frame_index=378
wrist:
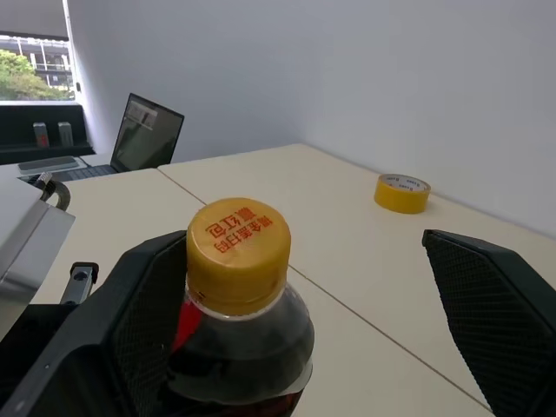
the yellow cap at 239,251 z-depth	3.2 in
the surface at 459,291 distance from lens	3.3 in
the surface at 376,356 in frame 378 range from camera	11.3 in
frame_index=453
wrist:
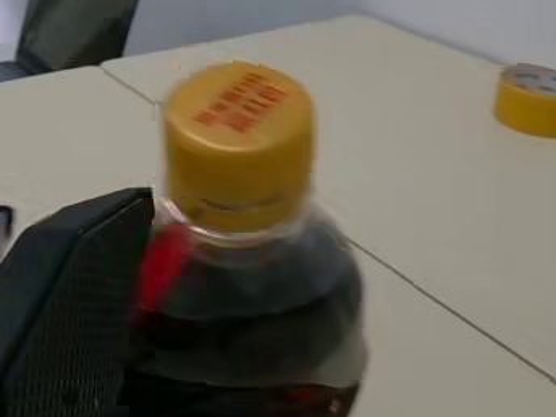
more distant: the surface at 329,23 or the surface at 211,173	the surface at 329,23
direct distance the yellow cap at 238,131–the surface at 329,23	29.4 in
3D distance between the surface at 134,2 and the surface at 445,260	22.5 in
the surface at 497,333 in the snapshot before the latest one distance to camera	2.8 in
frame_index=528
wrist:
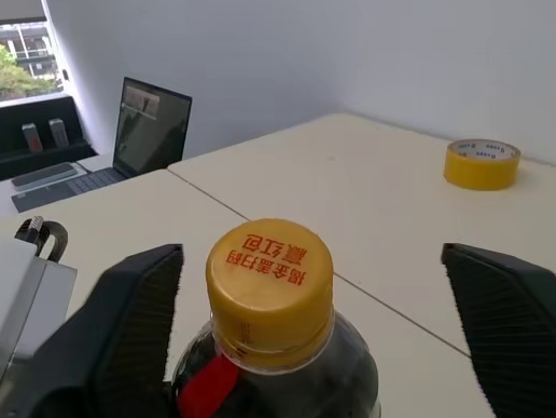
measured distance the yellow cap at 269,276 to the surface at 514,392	1.9 in
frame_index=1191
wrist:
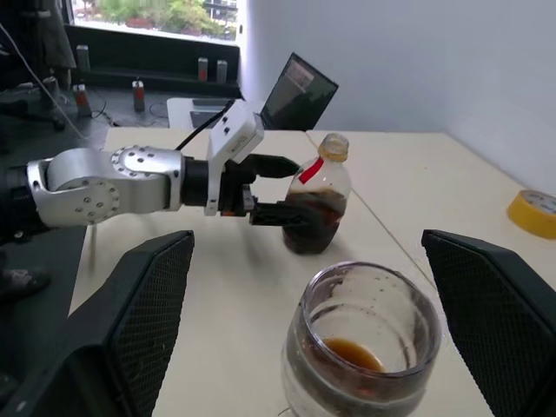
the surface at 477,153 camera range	29.7 in
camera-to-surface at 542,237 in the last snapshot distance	20.7 in
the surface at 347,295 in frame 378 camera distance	14.0 in
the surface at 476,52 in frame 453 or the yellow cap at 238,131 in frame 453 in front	the yellow cap at 238,131 in frame 453
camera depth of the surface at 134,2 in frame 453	31.3 in
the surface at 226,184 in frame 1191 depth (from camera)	13.5 in
